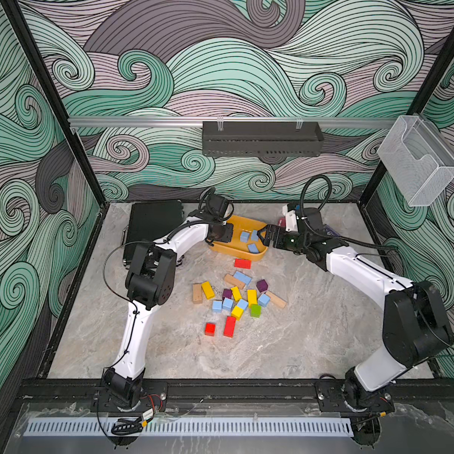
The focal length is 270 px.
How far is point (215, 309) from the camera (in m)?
0.90
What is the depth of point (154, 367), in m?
0.80
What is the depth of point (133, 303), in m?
0.60
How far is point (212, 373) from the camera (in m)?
0.79
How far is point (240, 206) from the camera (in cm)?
122.7
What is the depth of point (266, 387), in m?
0.77
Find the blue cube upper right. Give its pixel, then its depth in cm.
(264, 299), 91.2 cm
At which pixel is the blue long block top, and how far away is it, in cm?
(242, 277), 98.0 cm
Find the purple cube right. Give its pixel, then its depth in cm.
(261, 285), 96.4 cm
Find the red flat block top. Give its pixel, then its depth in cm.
(239, 263), 102.9 cm
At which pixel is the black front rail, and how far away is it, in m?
(290, 389), 0.769 m
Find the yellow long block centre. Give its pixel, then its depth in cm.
(252, 296), 93.7 cm
